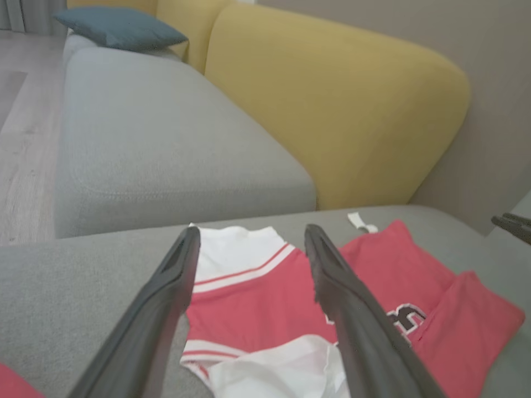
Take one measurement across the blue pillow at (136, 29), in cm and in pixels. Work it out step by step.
True size ~ 64.1 cm
Edges: (55, 18), (186, 37)
Size in the image = sqrt((186 - 55)**2 + (37 - 18)**2) = 132 px
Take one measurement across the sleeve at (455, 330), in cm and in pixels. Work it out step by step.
True size ~ 8.9 cm
Edges: (432, 312), (494, 360)
Size in the image = sqrt((494 - 432)**2 + (360 - 312)**2) = 78 px
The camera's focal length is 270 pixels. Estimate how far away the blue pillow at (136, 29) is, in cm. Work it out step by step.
Distance from the camera = focal length * true size / size in the image = 270 * 64.1 / 132 = 131.1 cm
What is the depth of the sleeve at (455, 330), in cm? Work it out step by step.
Distance from the camera = focal length * true size / size in the image = 270 * 8.9 / 78 = 30.8 cm
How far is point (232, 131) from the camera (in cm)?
73.2
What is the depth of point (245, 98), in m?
1.059
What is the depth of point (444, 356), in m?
0.276
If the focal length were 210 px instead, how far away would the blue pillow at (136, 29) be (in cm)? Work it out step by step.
Distance from the camera = focal length * true size / size in the image = 210 * 64.1 / 132 = 102.0 cm
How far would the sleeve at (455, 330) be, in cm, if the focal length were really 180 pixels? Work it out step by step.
Distance from the camera = focal length * true size / size in the image = 180 * 8.9 / 78 = 20.5 cm
